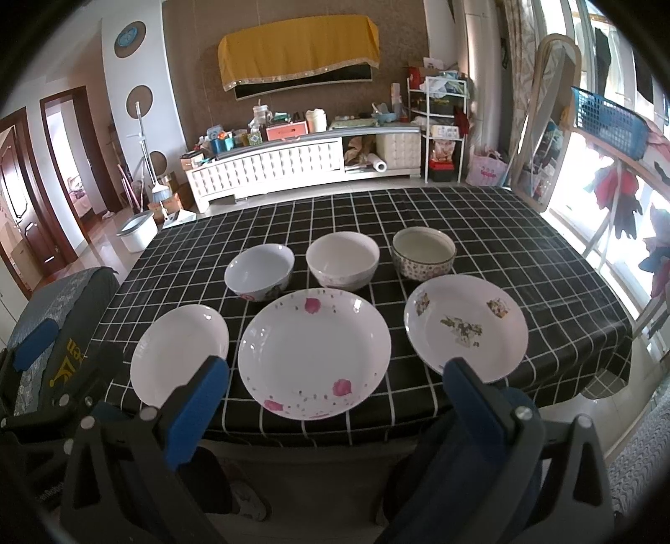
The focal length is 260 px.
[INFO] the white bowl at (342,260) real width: 4.5 inches
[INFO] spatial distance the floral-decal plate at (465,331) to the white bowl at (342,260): 8.7 inches
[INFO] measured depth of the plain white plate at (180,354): 12.9 inches
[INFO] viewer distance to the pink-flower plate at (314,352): 12.7 inches
